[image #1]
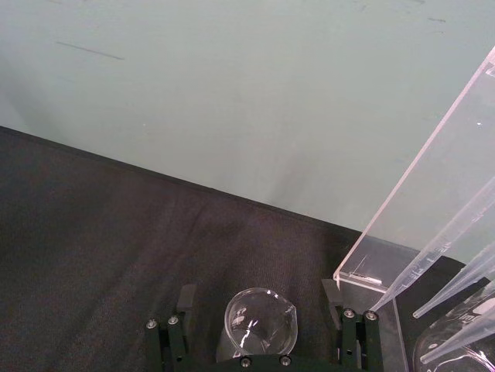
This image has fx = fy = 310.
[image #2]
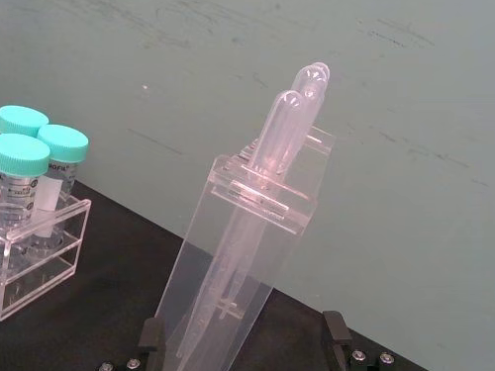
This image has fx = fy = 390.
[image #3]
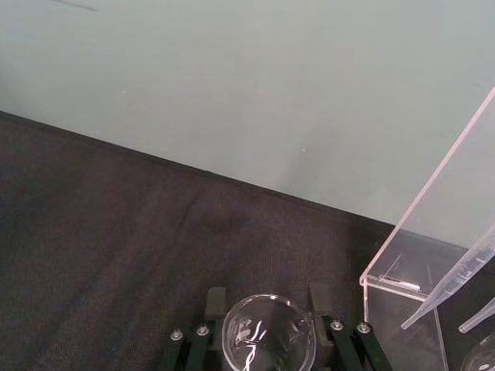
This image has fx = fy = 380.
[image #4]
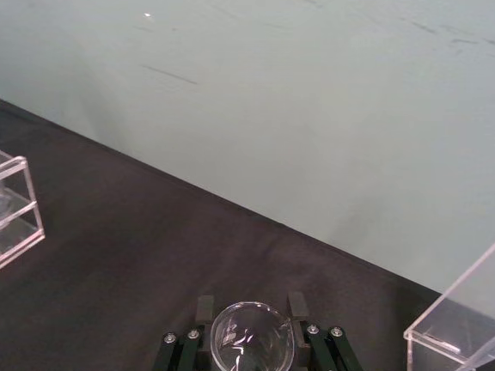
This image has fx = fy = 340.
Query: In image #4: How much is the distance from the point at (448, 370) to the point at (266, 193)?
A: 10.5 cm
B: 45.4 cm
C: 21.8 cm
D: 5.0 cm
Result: B
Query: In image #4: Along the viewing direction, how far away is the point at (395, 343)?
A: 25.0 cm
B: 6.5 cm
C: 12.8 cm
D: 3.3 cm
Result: A
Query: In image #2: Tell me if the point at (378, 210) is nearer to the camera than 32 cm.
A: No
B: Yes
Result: A
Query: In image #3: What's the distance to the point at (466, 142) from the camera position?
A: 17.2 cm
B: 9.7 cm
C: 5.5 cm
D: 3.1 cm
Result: A
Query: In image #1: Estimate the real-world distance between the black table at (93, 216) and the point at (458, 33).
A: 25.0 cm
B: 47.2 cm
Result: B
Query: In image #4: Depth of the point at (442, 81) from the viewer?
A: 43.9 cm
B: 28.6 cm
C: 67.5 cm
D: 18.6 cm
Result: A
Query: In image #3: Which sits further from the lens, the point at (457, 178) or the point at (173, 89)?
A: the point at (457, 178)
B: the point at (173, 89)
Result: B
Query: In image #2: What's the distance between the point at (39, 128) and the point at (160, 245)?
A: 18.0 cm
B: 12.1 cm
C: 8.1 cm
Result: A
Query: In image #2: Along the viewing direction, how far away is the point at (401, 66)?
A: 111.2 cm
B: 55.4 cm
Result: B
